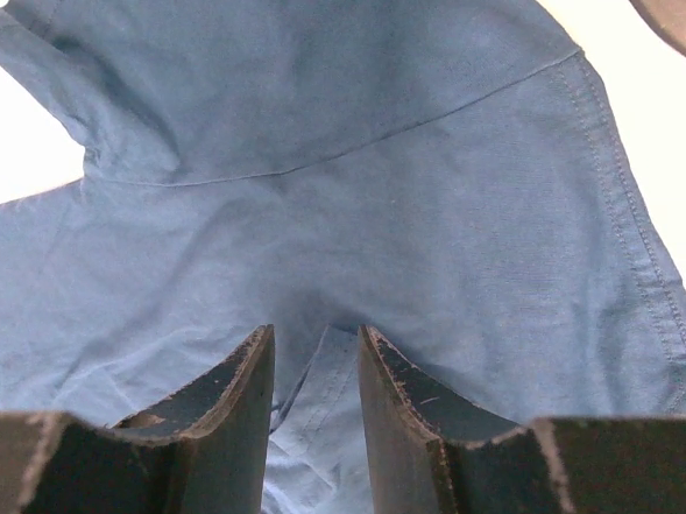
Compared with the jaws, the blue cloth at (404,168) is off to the right.
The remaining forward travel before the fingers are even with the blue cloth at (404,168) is 3 inches.
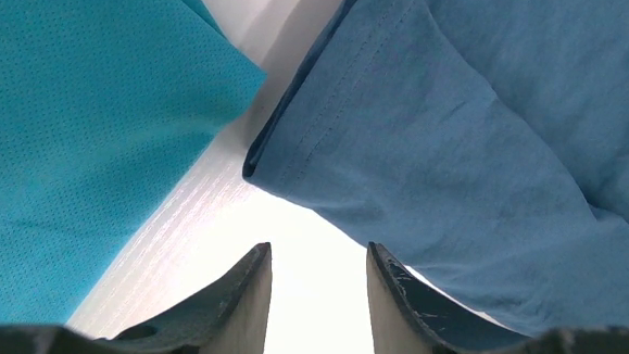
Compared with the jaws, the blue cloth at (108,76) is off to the left.
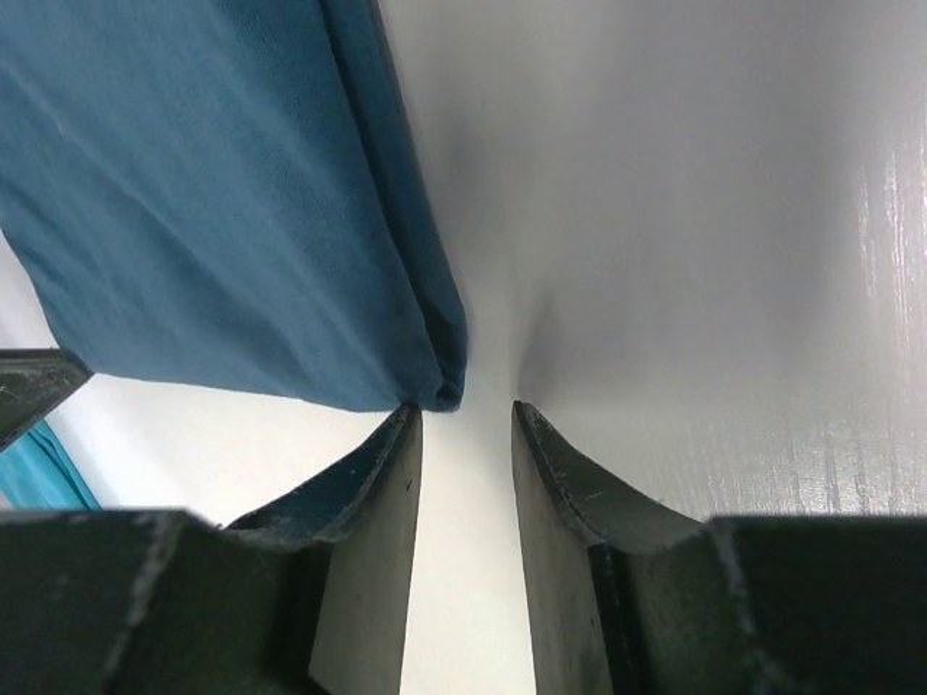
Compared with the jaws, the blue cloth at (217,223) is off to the left.
